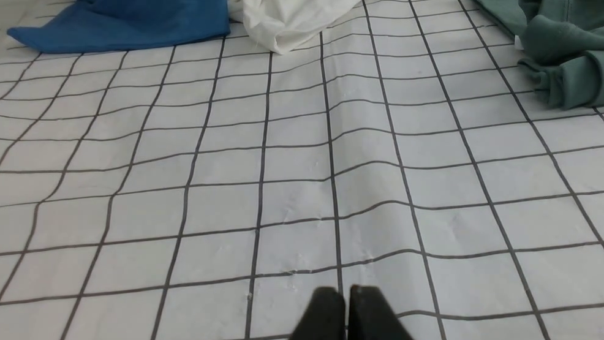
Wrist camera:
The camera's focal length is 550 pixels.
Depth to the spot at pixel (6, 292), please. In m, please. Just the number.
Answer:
0.313
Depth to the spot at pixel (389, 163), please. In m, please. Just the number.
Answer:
0.351
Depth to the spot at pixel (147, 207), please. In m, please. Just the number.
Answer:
0.356
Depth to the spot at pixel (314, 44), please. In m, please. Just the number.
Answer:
0.512
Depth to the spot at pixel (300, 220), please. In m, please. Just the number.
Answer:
0.326
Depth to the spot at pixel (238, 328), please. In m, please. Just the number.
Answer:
0.272
